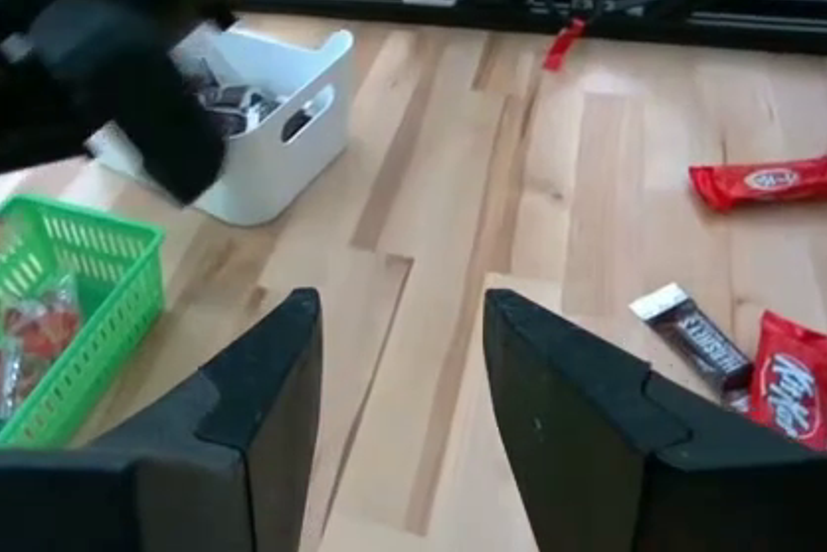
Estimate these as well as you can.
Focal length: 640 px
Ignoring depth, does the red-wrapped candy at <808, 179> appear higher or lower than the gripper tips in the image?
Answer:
The red-wrapped candy at <808, 179> is higher in the image.
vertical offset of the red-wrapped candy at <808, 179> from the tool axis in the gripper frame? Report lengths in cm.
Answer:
Go 6.3 centimetres down.
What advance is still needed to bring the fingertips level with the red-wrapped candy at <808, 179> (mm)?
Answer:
The red-wrapped candy at <808, 179>: 275 millimetres.
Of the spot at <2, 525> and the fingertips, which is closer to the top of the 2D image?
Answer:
The fingertips are closer to the top edge than the spot at <2, 525>.
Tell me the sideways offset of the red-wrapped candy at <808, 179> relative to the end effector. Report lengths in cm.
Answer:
27.2 centimetres to the right.
